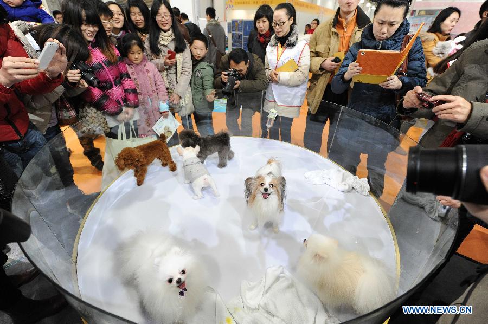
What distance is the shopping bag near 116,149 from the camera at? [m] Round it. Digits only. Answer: 2.2
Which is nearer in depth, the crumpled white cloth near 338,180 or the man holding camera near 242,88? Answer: crumpled white cloth
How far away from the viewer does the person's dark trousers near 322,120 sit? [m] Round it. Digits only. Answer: 2.4
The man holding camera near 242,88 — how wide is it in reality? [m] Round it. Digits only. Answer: 0.5
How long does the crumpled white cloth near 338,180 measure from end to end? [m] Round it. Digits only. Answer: 0.5
